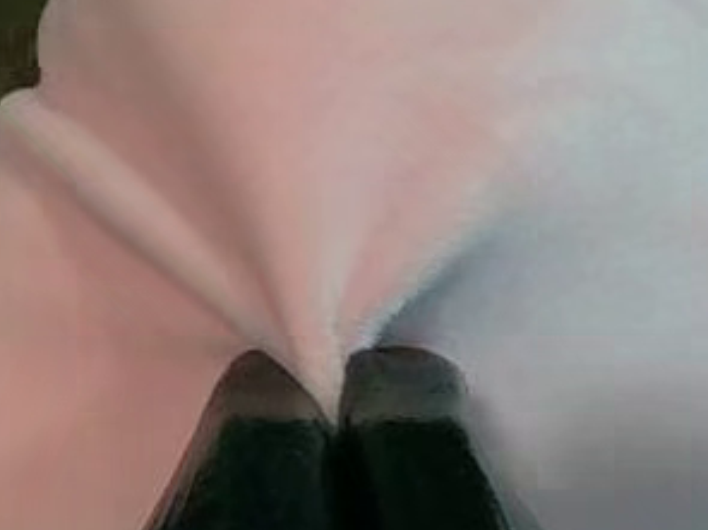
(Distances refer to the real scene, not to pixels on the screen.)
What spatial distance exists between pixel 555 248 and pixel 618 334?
12mm

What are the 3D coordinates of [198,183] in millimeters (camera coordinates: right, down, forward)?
(-17, -9, 108)

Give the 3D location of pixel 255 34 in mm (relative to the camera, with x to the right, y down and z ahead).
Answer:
(-12, -27, 114)

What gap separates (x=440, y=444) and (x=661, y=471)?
4.8cm

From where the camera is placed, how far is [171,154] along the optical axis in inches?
4.42

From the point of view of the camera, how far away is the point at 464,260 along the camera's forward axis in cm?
10.4

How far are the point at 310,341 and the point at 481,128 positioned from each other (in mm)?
35

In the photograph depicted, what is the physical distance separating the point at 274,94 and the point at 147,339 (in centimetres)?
3.1

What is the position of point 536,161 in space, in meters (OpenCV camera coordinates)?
(0.020, -0.011, 0.111)

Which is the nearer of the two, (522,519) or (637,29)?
(522,519)

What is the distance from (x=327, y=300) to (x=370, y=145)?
0.021 meters

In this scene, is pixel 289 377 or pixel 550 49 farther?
pixel 550 49

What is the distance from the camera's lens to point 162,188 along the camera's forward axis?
11.3 centimetres

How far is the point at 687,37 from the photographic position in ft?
0.422

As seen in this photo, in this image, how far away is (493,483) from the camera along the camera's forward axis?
0.071m

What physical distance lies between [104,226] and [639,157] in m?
0.064

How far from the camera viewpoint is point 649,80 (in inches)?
4.83

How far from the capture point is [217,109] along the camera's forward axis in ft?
0.359

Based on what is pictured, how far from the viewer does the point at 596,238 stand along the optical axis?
11.3 cm

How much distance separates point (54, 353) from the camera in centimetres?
11.9
